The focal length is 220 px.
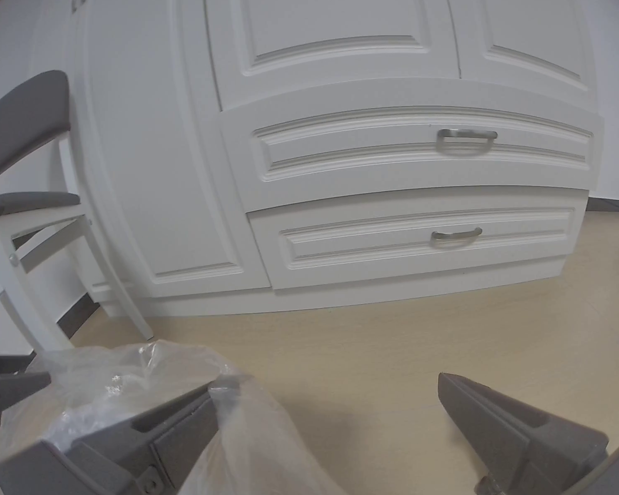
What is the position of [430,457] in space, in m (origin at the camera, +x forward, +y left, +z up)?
(0.176, -0.154, -0.275)

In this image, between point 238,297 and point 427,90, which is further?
point 238,297

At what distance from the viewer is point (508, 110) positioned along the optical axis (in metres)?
0.242

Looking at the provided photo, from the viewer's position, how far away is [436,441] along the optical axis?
7.56 inches

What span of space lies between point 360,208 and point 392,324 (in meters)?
0.250

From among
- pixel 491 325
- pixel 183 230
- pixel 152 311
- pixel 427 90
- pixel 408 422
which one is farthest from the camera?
pixel 152 311

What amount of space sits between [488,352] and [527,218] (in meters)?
0.296

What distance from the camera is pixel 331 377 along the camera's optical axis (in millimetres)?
338

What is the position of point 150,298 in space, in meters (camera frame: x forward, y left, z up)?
(0.580, 0.498, -0.144)

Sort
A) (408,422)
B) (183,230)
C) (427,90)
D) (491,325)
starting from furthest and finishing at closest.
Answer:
(183,230)
(491,325)
(427,90)
(408,422)

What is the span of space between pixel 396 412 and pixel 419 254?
0.294m

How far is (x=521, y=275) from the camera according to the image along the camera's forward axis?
1.273 ft

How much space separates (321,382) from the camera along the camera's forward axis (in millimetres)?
334

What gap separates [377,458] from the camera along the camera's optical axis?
0.198 metres

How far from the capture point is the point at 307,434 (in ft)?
0.835

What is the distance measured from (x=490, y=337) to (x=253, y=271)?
51.8 cm

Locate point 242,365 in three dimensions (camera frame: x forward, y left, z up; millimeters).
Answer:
(401, 144, -239)

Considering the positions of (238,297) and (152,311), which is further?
(152,311)

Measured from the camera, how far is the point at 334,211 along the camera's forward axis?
38.7 centimetres

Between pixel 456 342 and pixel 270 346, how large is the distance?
0.384m

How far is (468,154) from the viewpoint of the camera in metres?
0.292

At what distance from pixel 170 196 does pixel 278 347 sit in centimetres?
39.2

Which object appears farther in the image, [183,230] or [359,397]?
[183,230]
